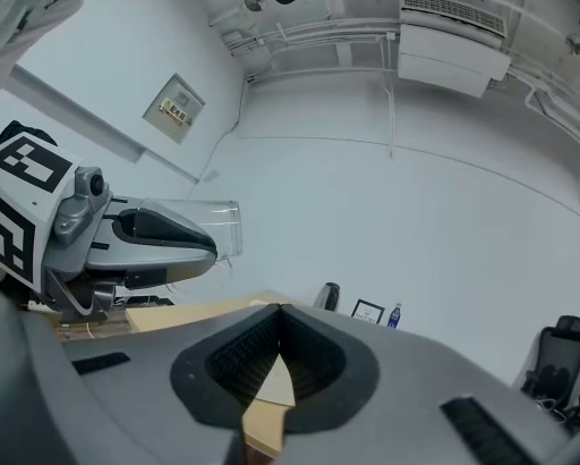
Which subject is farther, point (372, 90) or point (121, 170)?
point (372, 90)

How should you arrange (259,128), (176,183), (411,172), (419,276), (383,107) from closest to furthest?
1. (419,276)
2. (411,172)
3. (383,107)
4. (176,183)
5. (259,128)

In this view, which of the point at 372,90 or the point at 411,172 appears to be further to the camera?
the point at 372,90

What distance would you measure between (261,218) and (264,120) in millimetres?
1139

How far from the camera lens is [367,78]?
1319mm

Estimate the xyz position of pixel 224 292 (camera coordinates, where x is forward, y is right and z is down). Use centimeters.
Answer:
(143.8, -58.1, 54.4)

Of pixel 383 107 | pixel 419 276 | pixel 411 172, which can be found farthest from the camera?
pixel 383 107

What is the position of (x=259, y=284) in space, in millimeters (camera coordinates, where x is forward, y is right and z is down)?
(1336, -238, 418)

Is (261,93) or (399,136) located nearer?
(399,136)

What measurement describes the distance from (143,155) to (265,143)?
1167mm

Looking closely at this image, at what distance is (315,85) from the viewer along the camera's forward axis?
151.4cm

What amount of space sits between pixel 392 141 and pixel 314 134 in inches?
26.49

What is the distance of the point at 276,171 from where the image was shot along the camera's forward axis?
148.0cm

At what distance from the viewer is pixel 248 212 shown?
150.3cm

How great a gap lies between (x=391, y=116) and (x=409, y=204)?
2.580ft

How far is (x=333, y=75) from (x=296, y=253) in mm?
1957

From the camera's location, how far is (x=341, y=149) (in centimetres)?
130.6

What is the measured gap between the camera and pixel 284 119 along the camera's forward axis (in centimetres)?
156.7

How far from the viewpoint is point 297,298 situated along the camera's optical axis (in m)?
1.216

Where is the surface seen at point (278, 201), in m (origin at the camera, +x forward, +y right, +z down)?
(1.421, -0.099, -0.264)

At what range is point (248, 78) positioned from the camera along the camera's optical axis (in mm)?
1665

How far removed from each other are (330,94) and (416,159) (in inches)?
42.16

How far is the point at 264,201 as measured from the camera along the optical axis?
146.5 centimetres
